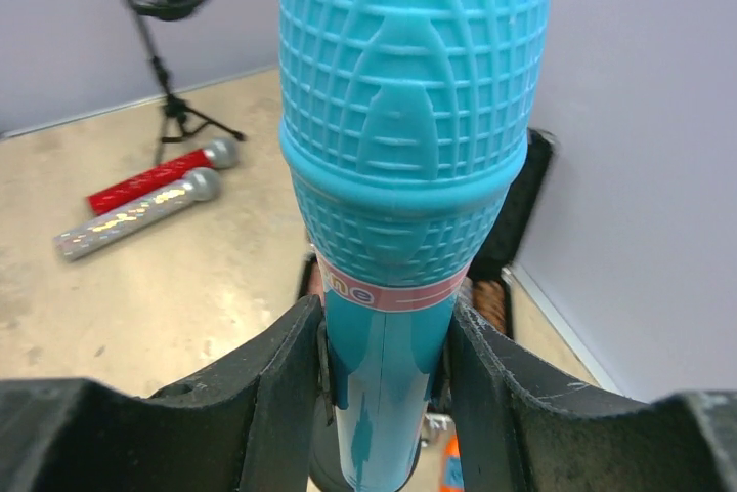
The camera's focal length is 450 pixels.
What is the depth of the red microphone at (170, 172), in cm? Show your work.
Actual span ~ 22.7 cm
Endpoints: (88, 202), (236, 148)
Apparent span = sqrt((236 - 88)**2 + (202 - 148)**2) = 158 px
Distance from the camera = focal length * actual span / apparent span = 450 * 22.7 / 158 = 64.7 cm
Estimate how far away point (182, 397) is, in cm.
7.2
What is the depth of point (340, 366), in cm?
12.1
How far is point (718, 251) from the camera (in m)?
0.439
